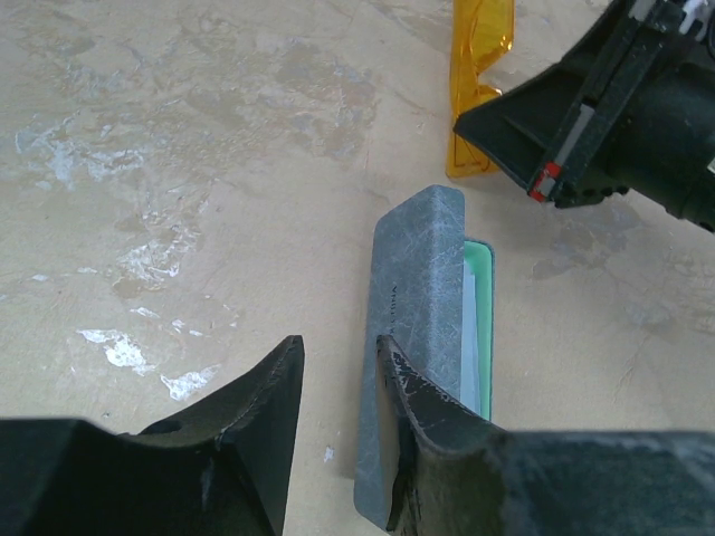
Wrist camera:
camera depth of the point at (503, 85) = 34 cm
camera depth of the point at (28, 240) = 23 cm
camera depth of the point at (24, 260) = 23 cm
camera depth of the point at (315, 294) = 26 cm
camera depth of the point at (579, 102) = 20 cm
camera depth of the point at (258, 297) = 26 cm
